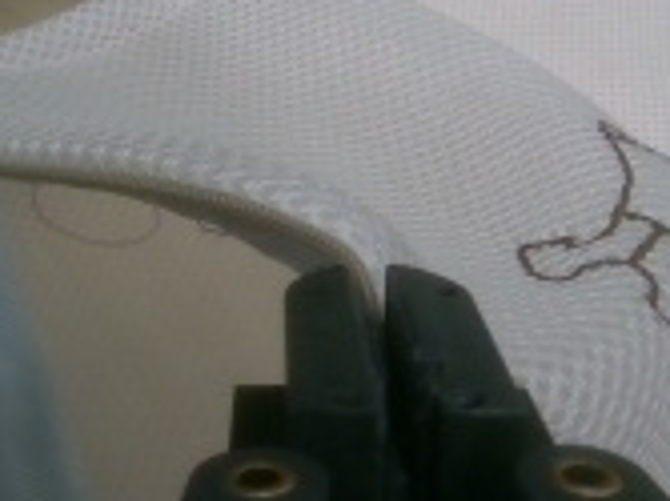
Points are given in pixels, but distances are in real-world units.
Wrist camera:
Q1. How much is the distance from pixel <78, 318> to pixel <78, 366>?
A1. approx 0.014 meters

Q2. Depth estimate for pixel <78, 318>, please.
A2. That's 0.242 meters.

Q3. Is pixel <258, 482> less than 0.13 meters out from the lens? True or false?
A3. True.

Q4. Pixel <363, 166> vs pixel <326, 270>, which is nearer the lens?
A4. Closer: pixel <326, 270>

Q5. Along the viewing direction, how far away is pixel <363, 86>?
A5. Somewhere near 0.281 meters.

